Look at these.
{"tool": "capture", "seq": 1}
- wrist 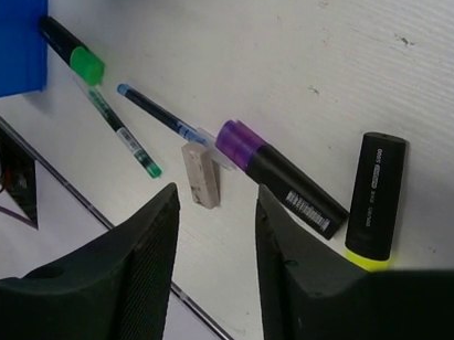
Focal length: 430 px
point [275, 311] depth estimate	7.9 centimeters
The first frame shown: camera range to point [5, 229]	74.8 centimeters
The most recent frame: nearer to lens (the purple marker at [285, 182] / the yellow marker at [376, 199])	the yellow marker
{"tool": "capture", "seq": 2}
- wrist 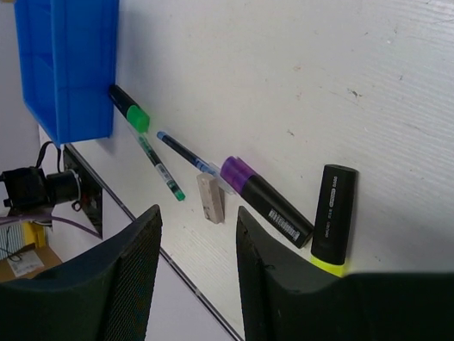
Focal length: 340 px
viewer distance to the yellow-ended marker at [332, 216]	25.1 centimeters
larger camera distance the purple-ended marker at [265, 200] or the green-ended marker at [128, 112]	the green-ended marker
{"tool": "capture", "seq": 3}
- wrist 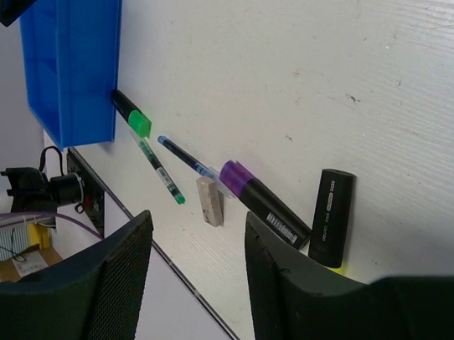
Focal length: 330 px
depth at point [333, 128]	24.7 centimeters
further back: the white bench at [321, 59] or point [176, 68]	point [176, 68]
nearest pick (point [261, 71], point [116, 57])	point [261, 71]
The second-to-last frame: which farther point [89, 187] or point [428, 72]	point [89, 187]
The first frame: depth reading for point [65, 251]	59.5 centimeters
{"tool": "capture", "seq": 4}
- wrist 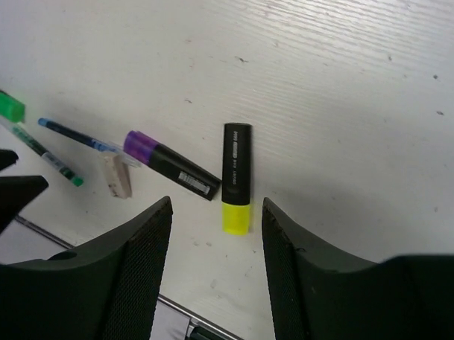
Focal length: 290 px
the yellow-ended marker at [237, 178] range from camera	26.0 centimeters
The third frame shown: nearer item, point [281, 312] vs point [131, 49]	point [281, 312]
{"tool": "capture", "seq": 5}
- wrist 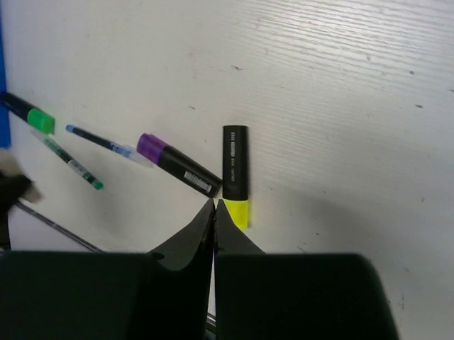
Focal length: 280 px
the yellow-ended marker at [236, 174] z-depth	27.0 centimeters
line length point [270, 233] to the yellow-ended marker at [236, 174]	7.4 centimeters
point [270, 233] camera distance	28.8 centimeters
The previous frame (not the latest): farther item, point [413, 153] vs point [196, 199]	point [196, 199]
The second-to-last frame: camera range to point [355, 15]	20.2 centimeters
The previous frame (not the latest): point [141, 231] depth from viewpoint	9.8 centimeters
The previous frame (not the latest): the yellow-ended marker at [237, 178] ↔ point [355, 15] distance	15.3 centimeters
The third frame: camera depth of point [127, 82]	47.1 centimeters
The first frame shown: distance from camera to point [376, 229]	25.0 centimeters
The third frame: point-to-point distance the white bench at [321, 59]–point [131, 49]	29.5 centimeters
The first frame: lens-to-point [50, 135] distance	52.7 centimeters
